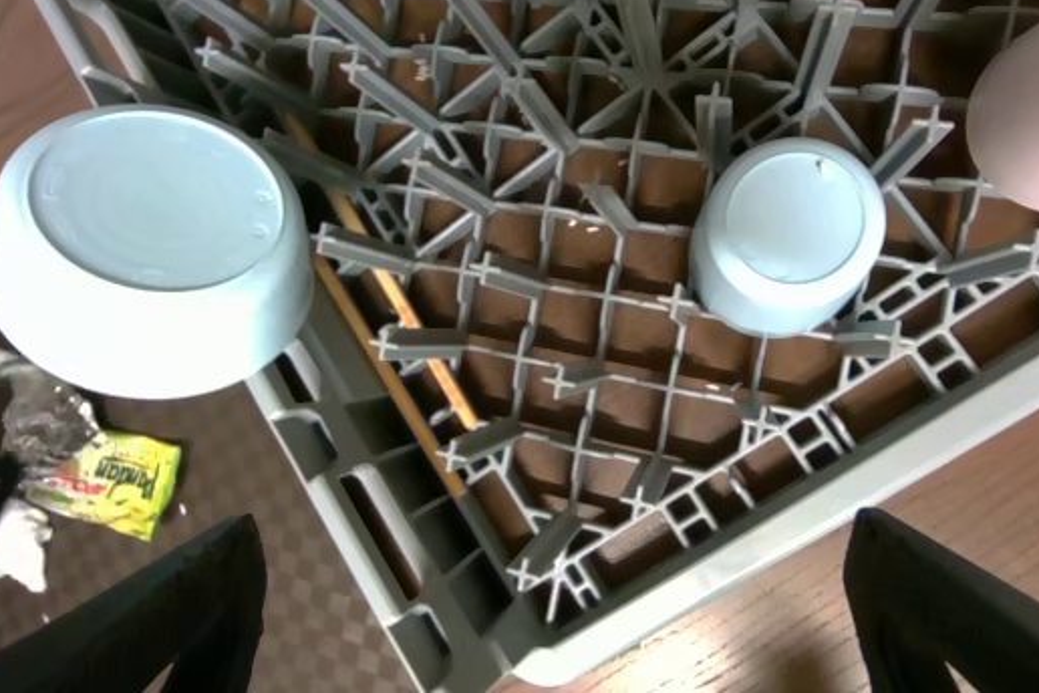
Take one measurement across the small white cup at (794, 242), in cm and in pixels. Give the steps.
True size ≈ 5.8 cm
Edge pixels: (706, 198), (865, 277)
Size in pixels = sqrt((865 - 706)^2 + (277 - 198)^2) = 178 px
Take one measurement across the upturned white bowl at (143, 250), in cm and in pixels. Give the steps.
True size ≈ 11.3 cm
Edge pixels: (146, 105), (146, 399)
Size in pixels = 399 - 105 = 294 px
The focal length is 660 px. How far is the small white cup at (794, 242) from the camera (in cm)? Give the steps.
Depth = focal length * true size / size in pixels = 660 * 5.8 / 178 = 21.5 cm
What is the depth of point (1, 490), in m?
0.350
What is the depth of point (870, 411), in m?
0.299
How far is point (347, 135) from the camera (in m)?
0.363
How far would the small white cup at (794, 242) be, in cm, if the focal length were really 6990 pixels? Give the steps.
Depth = focal length * true size / size in pixels = 6990 * 5.8 / 178 = 227.8 cm
